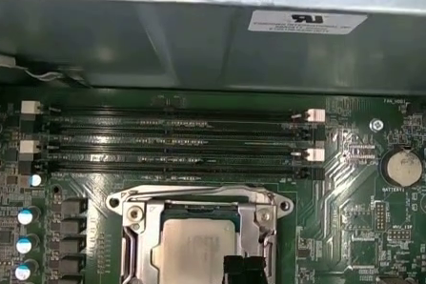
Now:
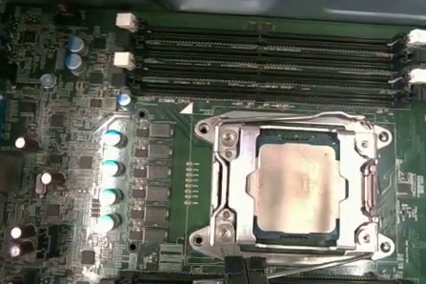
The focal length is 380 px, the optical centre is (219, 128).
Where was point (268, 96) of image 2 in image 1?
[176, 169]
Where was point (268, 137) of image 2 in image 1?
[173, 211]
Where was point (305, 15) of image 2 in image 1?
[212, 88]
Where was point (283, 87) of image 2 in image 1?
[190, 160]
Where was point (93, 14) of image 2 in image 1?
[6, 92]
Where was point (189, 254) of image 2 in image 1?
out of view
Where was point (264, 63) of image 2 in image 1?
[171, 137]
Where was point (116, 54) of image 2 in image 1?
[22, 142]
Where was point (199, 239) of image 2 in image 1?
out of view
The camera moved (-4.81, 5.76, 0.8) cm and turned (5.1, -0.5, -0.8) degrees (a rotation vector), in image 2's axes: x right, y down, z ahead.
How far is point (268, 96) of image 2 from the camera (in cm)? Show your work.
In image 1: (176, 169)
Lens distortion: small
With the camera's turn undone = (176, 169) rotated by (-5.1, 0.5, 0.8) degrees = (178, 203)
Disparity in y = 203 − 96 = 107 px
Pixels from centre = 203 − 128 = 75 px
Depth = (focal length × move down − pixels from centre × move ahead) / disparity = (380 × 5.76 − 75 × 0.8) / 107 = (2188.8 − 60) / 107 = 2128.8 / 107 = 19.9 cm
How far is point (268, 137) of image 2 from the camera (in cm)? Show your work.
In image 1: (173, 211)
Lens distortion: small
With the camera's turn undone = (173, 211) rotated by (-5.1, 0.5, 0.8) degrees = (174, 246)
Disparity in y = 246 − 137 = 109 px
Pixels from centre = 246 − 128 = 118 px
Depth = (focal length × move down − pixels from centre × move ahead) / disparity = (380 × 5.76 − 118 × 0.8) / 109 = (2188.8 − 94.4) / 109 = 2094.4 / 109 = 19.2 cm
